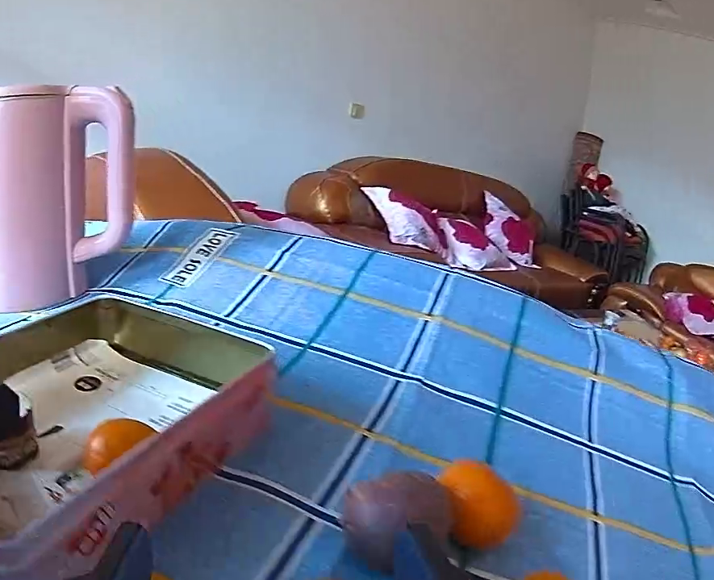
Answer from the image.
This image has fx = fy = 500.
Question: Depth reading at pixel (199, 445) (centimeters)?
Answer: 21 cm.

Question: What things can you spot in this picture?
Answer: I can see a pink kettle or jug, a rectangular tin, orange fruits, a purplish round item, a checked tablecloth, brown sofas, patterned pillows and stacked chairs.

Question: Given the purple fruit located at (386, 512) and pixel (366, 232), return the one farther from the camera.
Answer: Pixel (366, 232).

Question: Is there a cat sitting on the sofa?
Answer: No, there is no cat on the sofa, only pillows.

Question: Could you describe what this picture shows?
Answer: A gripper is working over a cloth-covered table with fruit, an open tin and a pink pitcher-like container, in a living room with brown leather-look sofas.

